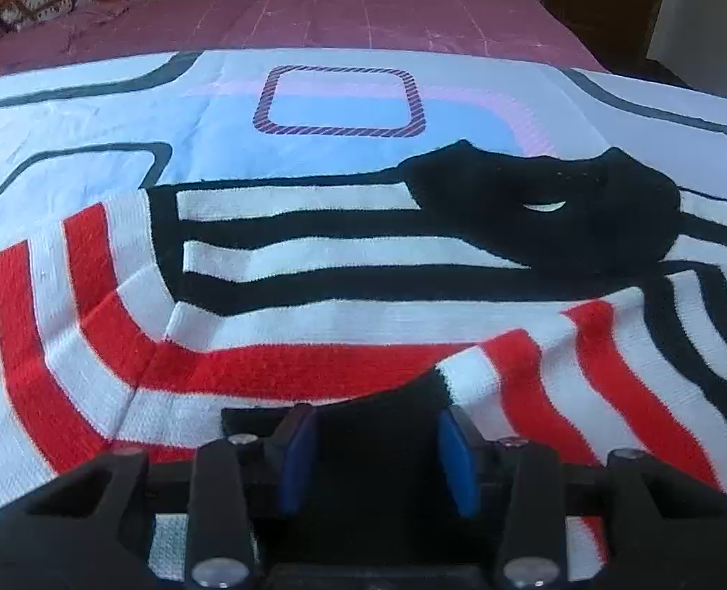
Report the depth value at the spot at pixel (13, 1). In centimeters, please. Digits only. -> 122.8
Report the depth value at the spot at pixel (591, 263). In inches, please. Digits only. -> 8.6
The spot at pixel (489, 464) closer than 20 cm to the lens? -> yep
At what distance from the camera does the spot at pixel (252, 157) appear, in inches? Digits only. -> 10.8
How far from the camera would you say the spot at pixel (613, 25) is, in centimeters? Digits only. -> 266.3
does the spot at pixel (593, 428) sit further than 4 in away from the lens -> yep
